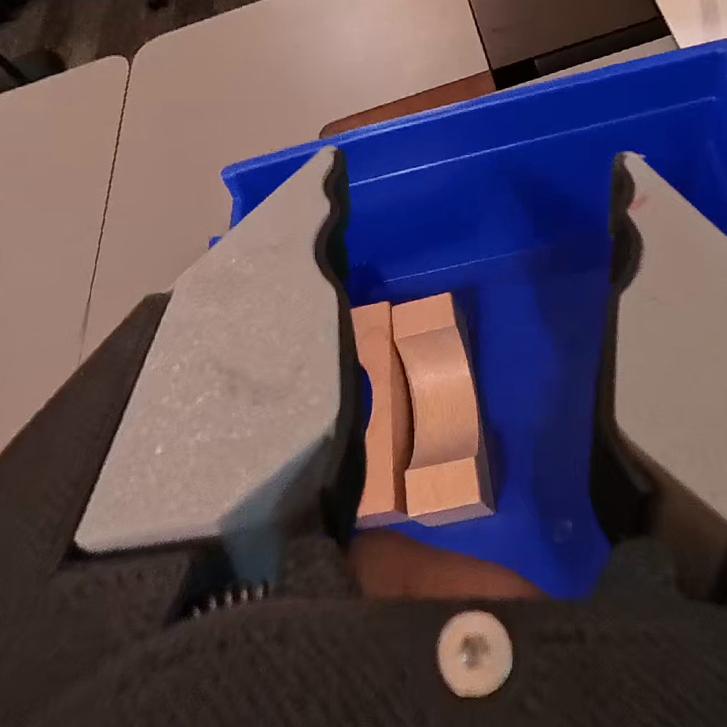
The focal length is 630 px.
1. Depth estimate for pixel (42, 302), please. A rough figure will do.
437 mm
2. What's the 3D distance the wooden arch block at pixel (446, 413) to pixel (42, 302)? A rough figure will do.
281 mm
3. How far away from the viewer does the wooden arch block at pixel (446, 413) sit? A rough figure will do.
291 mm
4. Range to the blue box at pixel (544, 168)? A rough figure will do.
259 mm
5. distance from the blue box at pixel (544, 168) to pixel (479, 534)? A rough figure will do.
157 mm
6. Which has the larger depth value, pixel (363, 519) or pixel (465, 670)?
pixel (363, 519)
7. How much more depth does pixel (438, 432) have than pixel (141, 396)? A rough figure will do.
205 mm
